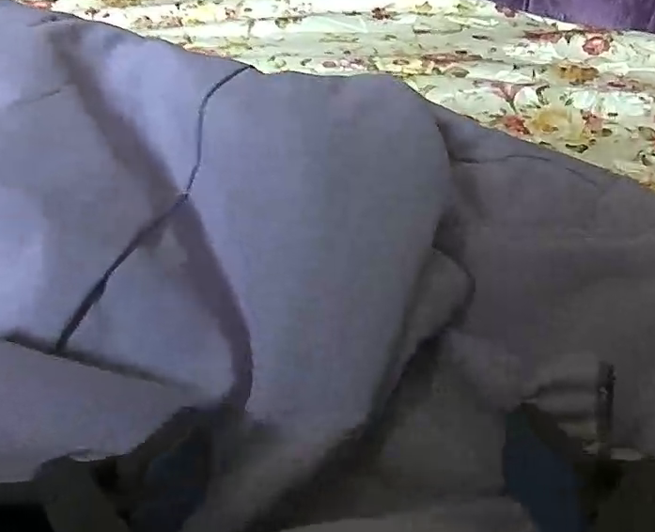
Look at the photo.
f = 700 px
> Quick sanity check: pixel x=74, y=207 more than 280 millimeters out from the camera? Format: JSON
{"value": false}
> Depth to pixel x=150, y=24, please. I need it in mm. Format: JSON
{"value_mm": 429}
> How far off is pixel x=562, y=189 from whoever took this picture (mm)? Format: JSON
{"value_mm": 213}
